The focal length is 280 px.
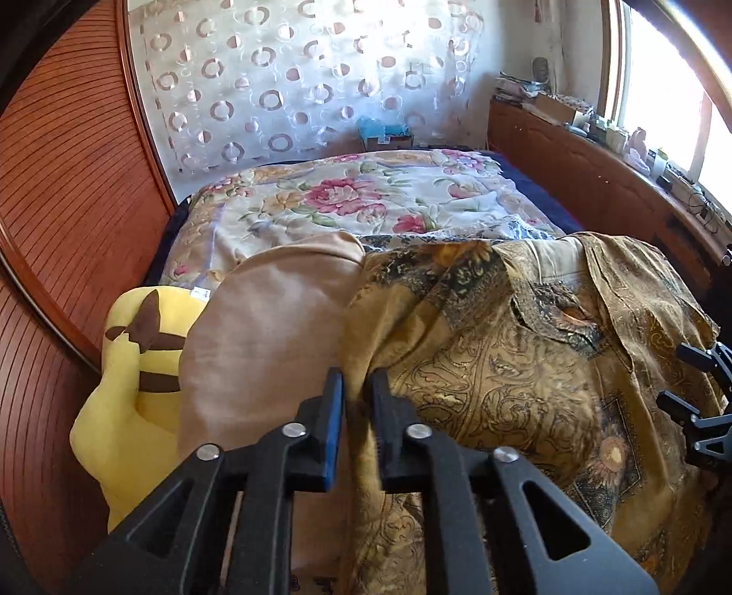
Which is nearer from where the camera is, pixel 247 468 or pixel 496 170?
pixel 247 468

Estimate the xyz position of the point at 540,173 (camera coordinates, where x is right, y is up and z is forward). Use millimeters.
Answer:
(1144, 845, 1363)

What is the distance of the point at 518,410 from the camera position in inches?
5.30

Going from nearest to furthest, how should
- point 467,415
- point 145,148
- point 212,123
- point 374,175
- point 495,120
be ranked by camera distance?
1. point 467,415
2. point 145,148
3. point 374,175
4. point 212,123
5. point 495,120

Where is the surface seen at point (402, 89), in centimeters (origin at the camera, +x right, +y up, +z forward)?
(28.1, 141.6, 142.0)

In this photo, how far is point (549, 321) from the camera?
19.6 cm

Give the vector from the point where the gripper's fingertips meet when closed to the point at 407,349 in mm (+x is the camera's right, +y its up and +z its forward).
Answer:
(26, 12, 20)

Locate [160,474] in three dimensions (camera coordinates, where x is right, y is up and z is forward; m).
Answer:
(-0.209, -0.175, 0.202)

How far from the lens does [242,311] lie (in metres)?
0.184

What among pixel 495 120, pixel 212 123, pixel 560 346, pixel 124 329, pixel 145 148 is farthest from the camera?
pixel 495 120

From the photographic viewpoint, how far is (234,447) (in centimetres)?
12.6

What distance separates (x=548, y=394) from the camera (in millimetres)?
145

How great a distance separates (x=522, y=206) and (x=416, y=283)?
932 mm

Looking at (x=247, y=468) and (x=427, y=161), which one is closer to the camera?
(x=247, y=468)

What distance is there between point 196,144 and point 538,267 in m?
1.967

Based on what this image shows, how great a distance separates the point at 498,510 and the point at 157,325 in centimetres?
39.8

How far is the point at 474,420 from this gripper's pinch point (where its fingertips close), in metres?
0.068

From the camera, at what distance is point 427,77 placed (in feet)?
4.417

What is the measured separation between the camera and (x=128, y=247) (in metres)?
0.581

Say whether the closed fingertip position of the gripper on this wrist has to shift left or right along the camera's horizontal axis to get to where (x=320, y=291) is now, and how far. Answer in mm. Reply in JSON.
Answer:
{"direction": "left", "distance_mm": 26}

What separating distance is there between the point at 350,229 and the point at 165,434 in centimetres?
64.4

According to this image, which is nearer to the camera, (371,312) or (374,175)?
(371,312)

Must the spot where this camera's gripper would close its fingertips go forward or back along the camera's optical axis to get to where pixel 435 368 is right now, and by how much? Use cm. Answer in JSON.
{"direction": "forward", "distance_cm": 3.1}

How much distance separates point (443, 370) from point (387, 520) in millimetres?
91

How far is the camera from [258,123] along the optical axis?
141.2cm

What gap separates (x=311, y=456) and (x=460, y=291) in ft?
0.445

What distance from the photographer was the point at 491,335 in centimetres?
18.0
